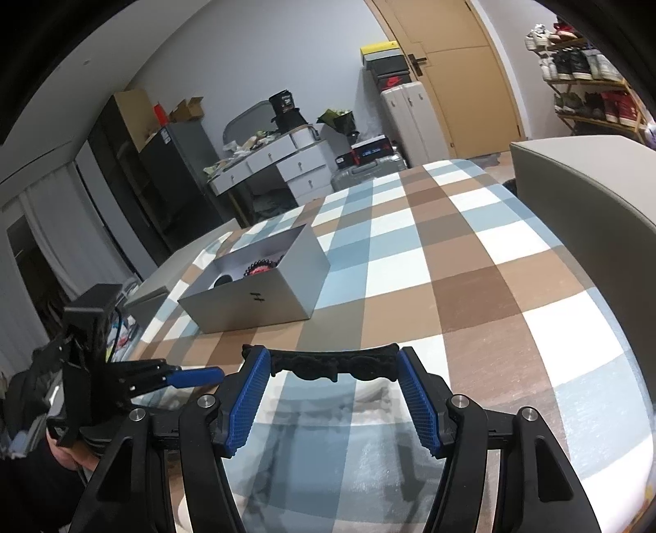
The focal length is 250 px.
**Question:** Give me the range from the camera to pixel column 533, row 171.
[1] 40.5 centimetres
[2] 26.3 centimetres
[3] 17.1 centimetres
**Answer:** 2

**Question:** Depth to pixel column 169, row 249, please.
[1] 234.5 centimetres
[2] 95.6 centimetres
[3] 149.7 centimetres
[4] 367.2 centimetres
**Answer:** 1

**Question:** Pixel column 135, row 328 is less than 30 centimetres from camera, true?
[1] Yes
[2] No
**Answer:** 2

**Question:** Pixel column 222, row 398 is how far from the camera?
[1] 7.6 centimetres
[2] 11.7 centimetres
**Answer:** 1

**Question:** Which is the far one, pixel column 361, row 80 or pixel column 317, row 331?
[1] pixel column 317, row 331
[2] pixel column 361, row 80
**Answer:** 2

